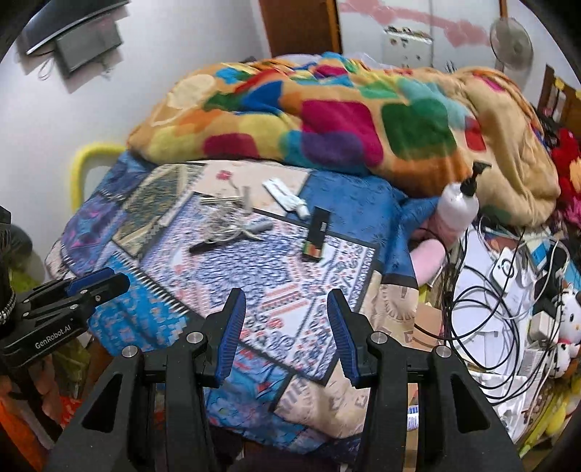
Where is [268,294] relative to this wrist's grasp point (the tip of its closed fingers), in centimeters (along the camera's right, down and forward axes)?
(-1.9, 2.7, 12.8)

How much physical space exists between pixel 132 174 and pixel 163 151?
0.12 m

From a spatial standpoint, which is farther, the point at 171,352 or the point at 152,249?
the point at 152,249

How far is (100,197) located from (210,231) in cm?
44.9

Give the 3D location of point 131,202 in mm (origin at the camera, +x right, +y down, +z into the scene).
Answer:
(-360, -91, 436)

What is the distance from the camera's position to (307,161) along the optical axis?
39.8 centimetres

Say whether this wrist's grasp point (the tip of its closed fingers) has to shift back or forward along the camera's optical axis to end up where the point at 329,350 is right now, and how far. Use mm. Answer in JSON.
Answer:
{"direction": "forward", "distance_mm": 81}

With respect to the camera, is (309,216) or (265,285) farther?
(309,216)

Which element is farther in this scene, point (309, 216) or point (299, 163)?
point (299, 163)

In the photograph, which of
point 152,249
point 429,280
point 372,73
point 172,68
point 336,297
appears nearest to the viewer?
point 336,297

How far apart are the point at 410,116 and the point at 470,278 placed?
1.005 feet

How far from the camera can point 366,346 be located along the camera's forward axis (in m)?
0.07

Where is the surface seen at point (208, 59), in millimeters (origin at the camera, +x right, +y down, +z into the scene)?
(-653, -1569, 1382)

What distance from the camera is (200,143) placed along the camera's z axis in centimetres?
46.2

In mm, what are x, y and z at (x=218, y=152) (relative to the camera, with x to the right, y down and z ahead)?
(-146, -197, 462)

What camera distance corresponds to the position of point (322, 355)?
0.21m

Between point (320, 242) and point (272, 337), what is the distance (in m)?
0.13

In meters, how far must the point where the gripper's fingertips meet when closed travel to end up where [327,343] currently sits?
0.12

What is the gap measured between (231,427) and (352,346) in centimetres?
29.6

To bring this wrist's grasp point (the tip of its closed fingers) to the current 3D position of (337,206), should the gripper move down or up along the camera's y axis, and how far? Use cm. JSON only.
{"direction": "up", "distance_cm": 8.5}

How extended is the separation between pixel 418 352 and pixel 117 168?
843mm

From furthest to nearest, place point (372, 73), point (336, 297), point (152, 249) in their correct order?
1. point (372, 73)
2. point (152, 249)
3. point (336, 297)

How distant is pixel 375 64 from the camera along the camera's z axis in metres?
0.72

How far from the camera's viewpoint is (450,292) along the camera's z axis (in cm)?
27.6

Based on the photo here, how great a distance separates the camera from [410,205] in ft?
1.08

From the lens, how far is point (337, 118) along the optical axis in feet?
1.17

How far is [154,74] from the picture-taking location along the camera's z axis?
1.01 meters
